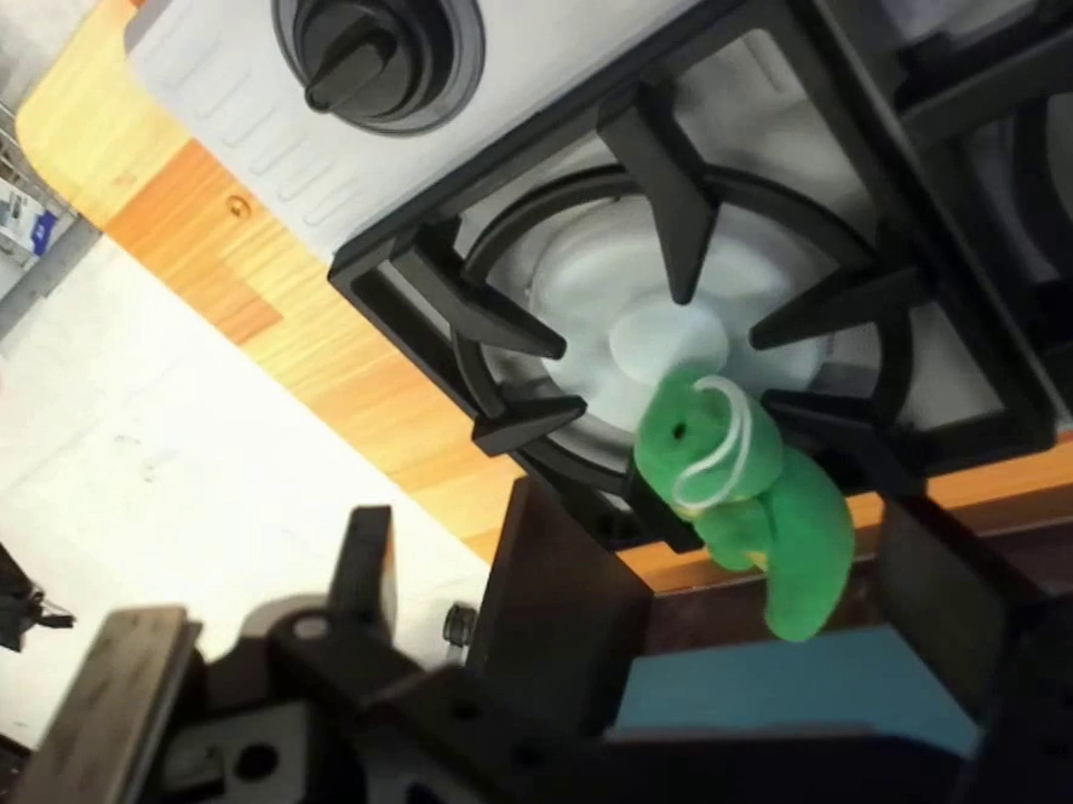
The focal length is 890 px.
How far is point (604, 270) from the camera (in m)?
0.216
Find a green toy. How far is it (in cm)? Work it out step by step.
Location: (810, 533)
Edge pixels: (659, 386), (839, 600)
Size in the image = √((839 - 659)² + (600 - 386)²) = 280 px
Physical size ≈ 6.7 cm
Depth = focal length · physical size / size in the image = 890 · 6.7 / 280 = 21.3 cm
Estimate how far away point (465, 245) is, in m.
0.223
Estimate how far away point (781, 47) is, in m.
0.164
